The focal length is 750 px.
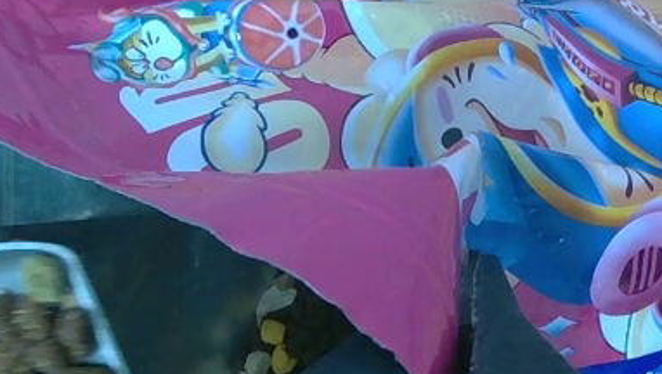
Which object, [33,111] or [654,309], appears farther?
[654,309]

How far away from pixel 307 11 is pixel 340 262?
9.0 cm

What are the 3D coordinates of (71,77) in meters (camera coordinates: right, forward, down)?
(-0.050, 0.160, -0.022)

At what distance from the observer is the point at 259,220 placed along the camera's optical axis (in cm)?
10.5

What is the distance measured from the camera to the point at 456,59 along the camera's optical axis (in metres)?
0.169

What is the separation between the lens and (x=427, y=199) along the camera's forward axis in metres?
0.117

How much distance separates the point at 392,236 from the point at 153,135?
0.063 metres

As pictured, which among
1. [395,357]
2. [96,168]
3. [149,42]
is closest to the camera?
[395,357]

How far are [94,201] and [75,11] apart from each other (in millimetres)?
50

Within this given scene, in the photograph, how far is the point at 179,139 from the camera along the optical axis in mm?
150

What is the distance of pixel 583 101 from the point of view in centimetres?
17.4

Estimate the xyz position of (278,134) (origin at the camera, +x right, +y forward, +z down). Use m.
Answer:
(-0.009, 0.152, -0.010)

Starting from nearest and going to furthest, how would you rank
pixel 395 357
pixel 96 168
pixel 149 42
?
pixel 395 357, pixel 96 168, pixel 149 42

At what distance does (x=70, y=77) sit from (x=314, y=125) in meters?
0.049

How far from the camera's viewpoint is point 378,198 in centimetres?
11.3

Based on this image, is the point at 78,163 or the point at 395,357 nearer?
the point at 395,357

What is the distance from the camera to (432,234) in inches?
4.41

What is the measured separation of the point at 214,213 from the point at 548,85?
0.099 m

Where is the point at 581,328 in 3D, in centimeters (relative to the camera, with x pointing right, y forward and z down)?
(5.7, 16.3, 3.3)

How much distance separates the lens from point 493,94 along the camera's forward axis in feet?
0.548

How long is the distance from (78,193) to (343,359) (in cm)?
7.2

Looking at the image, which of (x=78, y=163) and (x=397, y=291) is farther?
(x=78, y=163)

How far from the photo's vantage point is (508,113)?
6.53 inches
